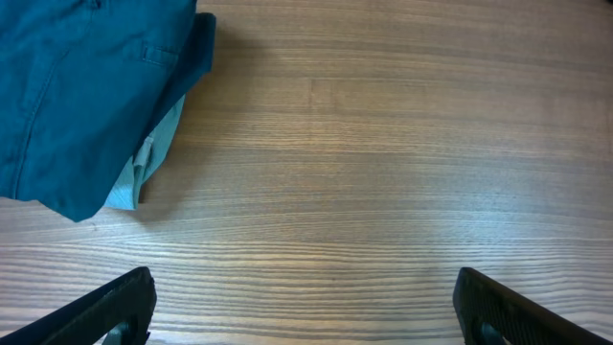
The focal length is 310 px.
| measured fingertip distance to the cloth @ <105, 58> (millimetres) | 247 |
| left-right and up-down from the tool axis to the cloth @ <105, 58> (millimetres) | 158 to the left, 47 up |
